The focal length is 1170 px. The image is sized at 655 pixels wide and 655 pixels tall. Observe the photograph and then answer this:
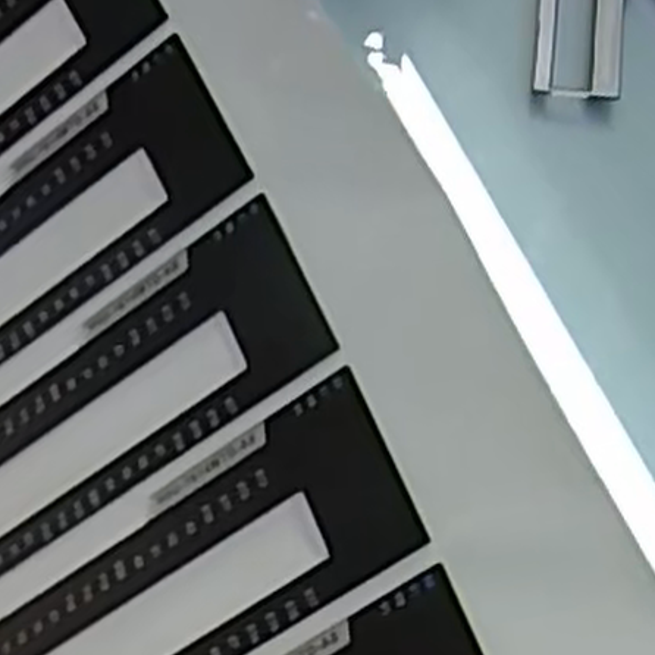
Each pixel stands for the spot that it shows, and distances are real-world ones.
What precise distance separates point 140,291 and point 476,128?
0.595ft

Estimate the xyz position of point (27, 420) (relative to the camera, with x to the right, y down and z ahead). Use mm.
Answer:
(-50, 15, 200)

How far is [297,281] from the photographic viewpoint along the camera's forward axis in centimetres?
18.0

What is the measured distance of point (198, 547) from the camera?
0.585 ft

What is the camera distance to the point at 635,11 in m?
0.349

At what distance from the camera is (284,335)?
178mm

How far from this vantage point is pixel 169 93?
195mm

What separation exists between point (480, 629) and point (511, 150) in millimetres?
214

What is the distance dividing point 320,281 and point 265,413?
2.2 cm

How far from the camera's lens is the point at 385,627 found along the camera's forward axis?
0.161 m

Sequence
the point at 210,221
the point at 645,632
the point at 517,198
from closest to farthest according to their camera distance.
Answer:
1. the point at 645,632
2. the point at 210,221
3. the point at 517,198

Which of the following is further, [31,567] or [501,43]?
[501,43]

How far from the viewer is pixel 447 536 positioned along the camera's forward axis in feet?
0.520

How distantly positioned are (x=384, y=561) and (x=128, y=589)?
0.044 m

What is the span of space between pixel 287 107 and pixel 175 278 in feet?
0.106

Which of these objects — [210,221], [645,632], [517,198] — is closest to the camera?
[645,632]

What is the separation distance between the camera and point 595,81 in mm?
333

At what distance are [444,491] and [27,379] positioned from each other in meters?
0.079

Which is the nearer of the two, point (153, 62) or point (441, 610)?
point (441, 610)

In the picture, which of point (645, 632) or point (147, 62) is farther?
point (147, 62)

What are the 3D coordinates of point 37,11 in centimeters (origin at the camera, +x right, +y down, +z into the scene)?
(-4.9, -5.4, 20.4)

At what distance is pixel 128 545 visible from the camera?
185mm

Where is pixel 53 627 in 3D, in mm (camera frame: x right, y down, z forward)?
(-43, 47, 188)
